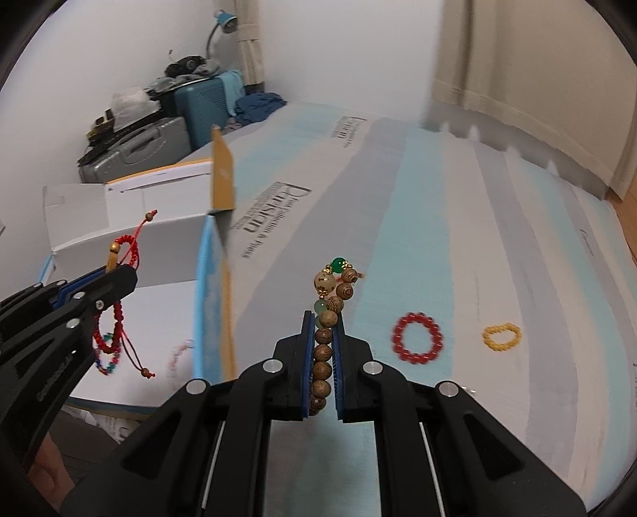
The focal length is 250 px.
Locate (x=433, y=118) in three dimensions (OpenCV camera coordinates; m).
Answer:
(0.492, -0.639, 0.904)

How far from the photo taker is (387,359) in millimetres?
282

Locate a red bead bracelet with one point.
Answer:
(417, 337)

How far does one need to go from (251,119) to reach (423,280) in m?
1.006

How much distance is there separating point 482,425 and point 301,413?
0.172 ft

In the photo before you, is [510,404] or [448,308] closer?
[510,404]

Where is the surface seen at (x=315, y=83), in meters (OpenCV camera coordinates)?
(-0.046, -0.844, 0.956)

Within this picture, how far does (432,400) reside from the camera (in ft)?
0.203

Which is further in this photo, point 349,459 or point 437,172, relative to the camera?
point 437,172

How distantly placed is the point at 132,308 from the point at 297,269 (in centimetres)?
28.9

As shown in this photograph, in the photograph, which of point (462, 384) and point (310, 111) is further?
point (310, 111)

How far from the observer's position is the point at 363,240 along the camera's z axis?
0.442 m

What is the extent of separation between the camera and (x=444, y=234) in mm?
467

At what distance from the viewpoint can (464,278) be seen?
0.382 metres

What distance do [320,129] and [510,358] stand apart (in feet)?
3.038

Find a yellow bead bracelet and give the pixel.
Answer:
(502,337)

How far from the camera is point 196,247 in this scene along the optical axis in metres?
0.312

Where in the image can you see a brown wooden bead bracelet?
(325, 338)

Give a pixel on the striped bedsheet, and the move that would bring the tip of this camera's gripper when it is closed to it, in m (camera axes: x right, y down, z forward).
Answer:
[438, 223], offset (0.247, -0.115, 0.365)

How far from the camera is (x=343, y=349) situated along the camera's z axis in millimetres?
86

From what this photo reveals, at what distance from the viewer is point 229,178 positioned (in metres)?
0.435
